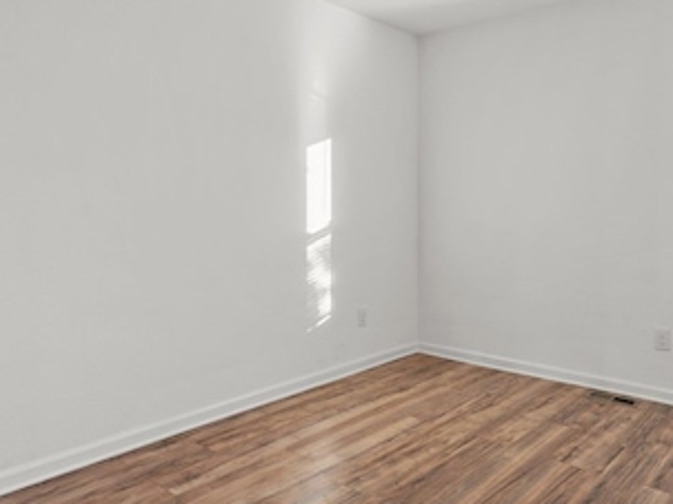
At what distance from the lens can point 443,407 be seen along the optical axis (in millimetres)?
3600

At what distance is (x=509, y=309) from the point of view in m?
4.38

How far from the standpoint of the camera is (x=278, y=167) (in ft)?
12.2

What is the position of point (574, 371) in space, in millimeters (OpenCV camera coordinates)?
(1587, 784, 4062)

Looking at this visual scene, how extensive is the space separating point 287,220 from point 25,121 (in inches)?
63.7

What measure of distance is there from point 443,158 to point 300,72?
1.43 meters

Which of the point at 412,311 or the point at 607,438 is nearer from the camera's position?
the point at 607,438

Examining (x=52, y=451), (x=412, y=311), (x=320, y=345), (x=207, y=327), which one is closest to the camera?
(x=52, y=451)

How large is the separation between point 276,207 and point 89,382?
1.43m

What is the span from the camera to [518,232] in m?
4.29

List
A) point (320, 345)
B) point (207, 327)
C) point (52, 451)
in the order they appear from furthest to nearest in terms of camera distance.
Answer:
point (320, 345) > point (207, 327) > point (52, 451)

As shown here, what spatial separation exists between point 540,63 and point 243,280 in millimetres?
2499

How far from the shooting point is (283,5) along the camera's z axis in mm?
3683

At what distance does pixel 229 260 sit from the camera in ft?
11.4

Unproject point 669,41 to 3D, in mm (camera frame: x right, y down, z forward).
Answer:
(2009, -1275, 3518)

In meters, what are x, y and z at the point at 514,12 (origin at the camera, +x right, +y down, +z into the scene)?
(1.27, -1.71, 4.16)

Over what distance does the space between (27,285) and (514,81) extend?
3326 mm

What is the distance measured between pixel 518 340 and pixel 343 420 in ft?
5.24

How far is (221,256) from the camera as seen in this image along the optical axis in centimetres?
343

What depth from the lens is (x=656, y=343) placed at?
3696mm

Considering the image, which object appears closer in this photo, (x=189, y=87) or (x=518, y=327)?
(x=189, y=87)

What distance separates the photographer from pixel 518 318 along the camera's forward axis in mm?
4332

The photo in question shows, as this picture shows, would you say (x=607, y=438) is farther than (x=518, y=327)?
No
